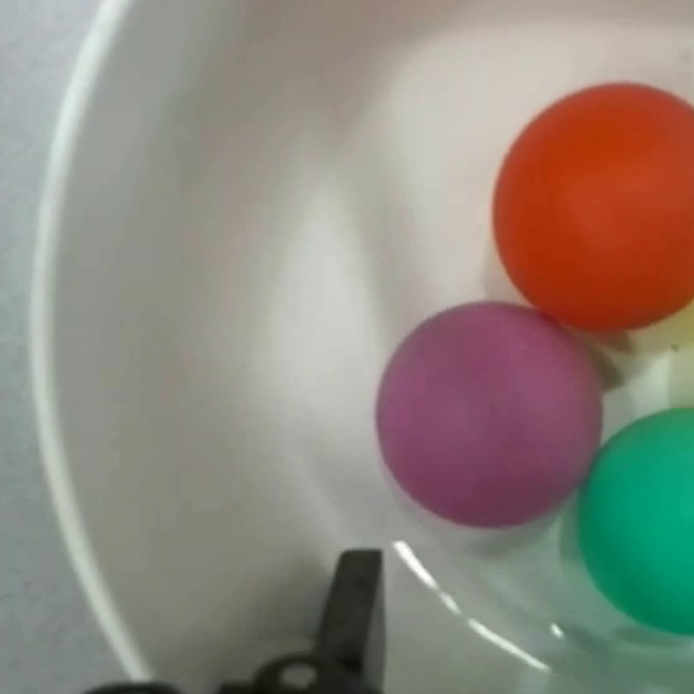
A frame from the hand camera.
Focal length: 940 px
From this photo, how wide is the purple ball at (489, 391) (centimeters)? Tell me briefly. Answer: The purple ball at (489, 391) is roughly 3.7 centimeters across.
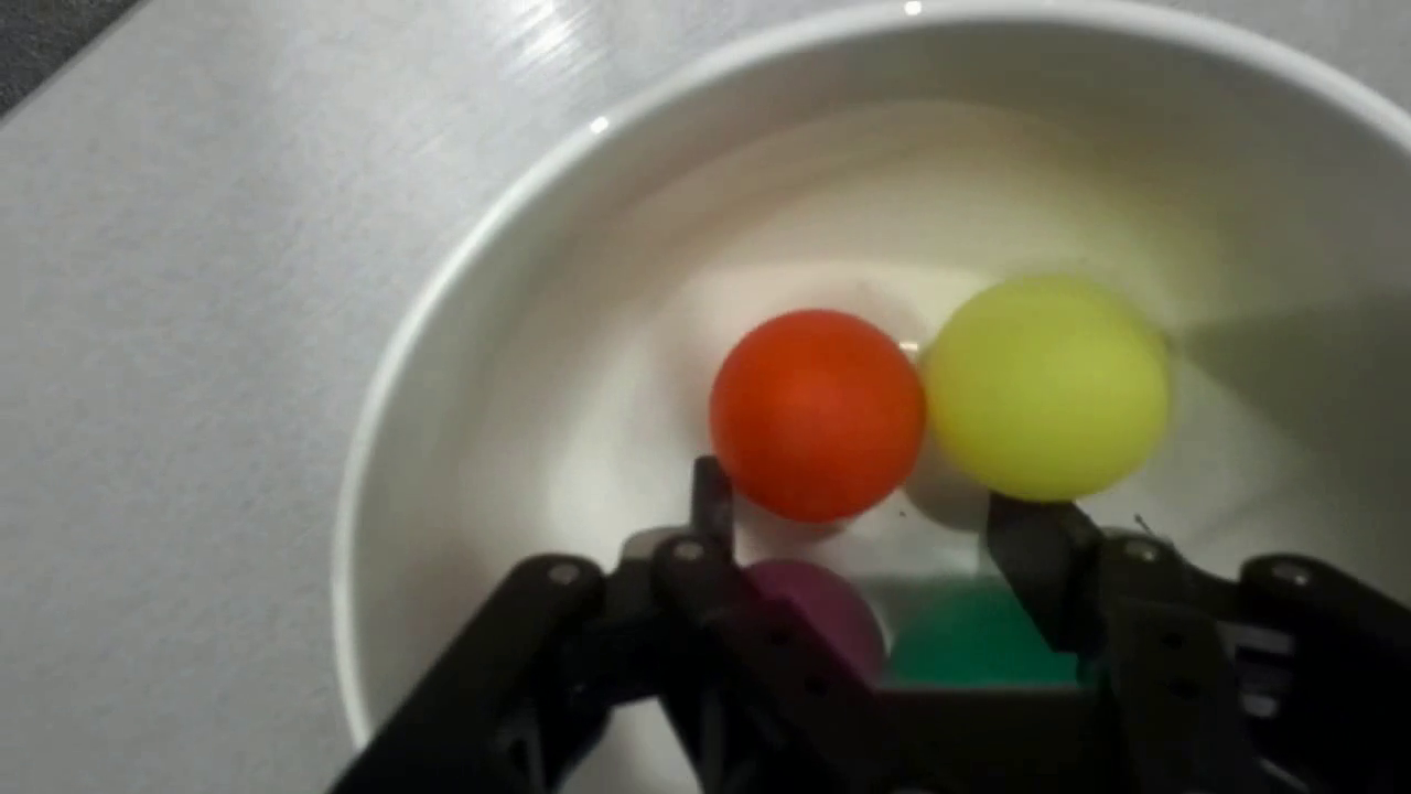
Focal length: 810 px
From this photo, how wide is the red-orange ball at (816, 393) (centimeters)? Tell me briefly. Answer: The red-orange ball at (816, 393) is roughly 4.0 centimeters across.
